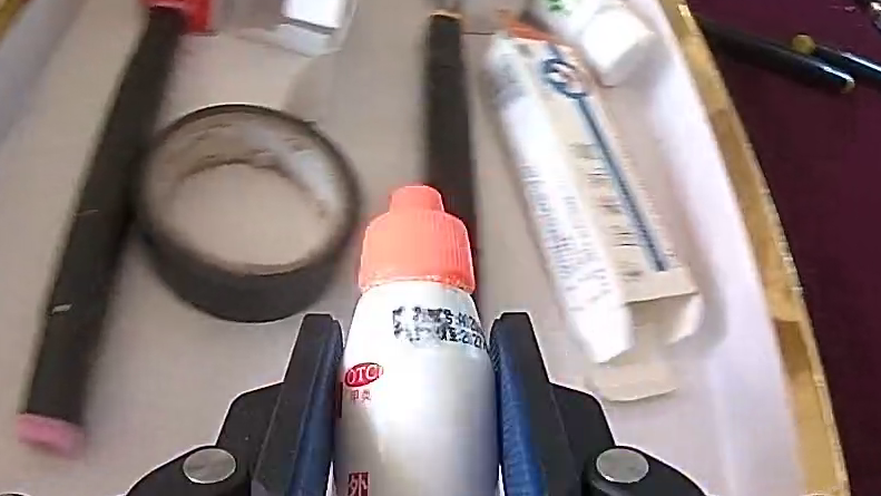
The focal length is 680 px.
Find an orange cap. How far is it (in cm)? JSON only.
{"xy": [417, 246], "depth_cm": 11.8}
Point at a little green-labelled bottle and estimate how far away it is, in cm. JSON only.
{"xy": [590, 13], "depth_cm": 25.9}
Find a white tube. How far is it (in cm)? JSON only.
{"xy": [574, 192], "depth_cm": 20.3}
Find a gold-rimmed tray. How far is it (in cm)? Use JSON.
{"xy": [796, 303], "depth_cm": 16.8}
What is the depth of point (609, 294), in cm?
18.3
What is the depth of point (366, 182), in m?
0.202
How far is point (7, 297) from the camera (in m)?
0.143
